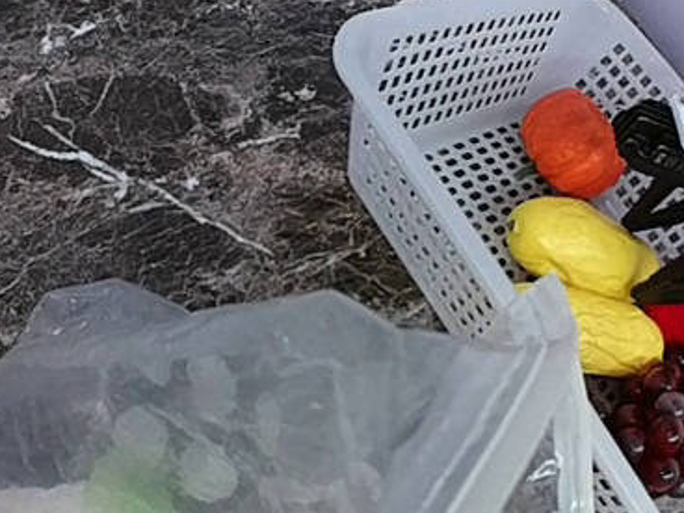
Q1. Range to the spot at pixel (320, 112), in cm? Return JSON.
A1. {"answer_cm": 41.8}

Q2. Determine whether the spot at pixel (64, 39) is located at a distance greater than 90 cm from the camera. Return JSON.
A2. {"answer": false}

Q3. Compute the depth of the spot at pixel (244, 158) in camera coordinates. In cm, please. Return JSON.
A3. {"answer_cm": 38.1}

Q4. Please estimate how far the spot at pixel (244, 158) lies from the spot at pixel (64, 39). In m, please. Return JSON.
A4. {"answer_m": 0.150}

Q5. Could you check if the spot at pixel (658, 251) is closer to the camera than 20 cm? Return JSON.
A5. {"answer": false}

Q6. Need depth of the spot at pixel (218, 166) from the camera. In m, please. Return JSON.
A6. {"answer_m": 0.373}

